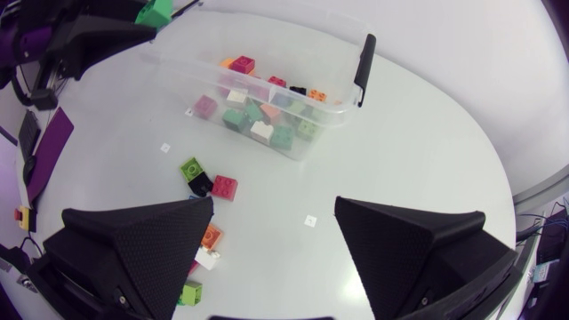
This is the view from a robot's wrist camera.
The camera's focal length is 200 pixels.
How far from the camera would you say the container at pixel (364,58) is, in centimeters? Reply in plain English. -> The estimated depth of the container at pixel (364,58) from the camera is 17.9cm.
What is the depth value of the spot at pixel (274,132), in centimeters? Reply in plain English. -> In this image, the depth of the spot at pixel (274,132) is roughly 26.9cm.
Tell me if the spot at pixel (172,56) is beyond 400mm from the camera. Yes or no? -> No
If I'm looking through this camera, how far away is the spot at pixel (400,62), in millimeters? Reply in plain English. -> The depth of the spot at pixel (400,62) is 448mm.
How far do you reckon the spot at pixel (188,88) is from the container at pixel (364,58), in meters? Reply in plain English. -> The distance of the spot at pixel (188,88) from the container at pixel (364,58) is about 0.230m.
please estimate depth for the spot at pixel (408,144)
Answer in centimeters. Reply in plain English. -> The depth of the spot at pixel (408,144) is 34.2cm.
